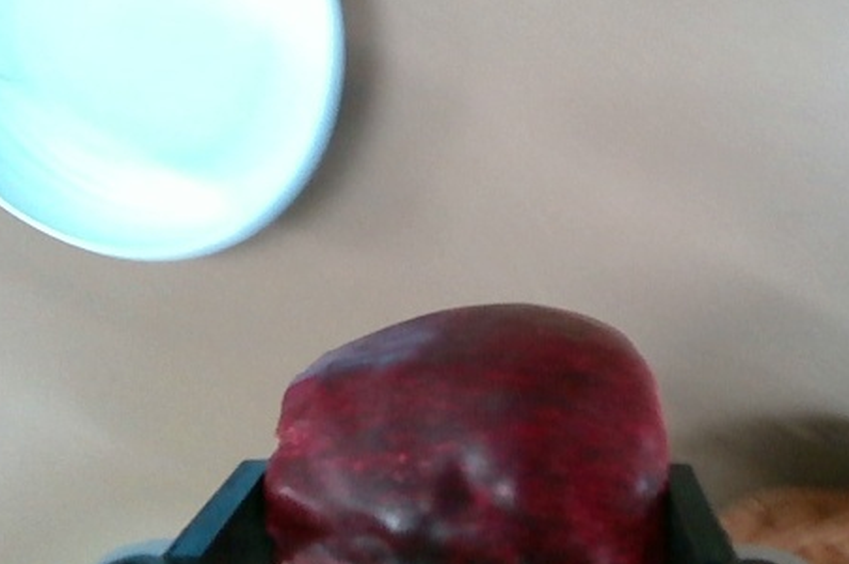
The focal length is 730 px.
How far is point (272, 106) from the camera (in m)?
0.312
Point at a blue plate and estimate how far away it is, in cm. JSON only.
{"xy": [123, 23], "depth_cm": 31.2}
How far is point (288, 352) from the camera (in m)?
0.363
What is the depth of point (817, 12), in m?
0.284
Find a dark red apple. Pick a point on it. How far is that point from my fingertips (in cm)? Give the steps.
Where the fingertips would meet: pixel (466, 512), depth ~ 16.4 cm
Dark red apple: pixel (471, 463), depth ~ 12.7 cm
Ahead = object depth - fingertip depth = 12.7 - 16.4 = -3.7 cm
Right of the fingertips ~ 0.3 cm
Down from the fingertips ~ -2.3 cm
Total distance = sqrt(ahead**2 + right**2 + down**2) = sqrt((-3.7)**2 + 0.3**2 + (-2.3)**2) = 4.4 cm
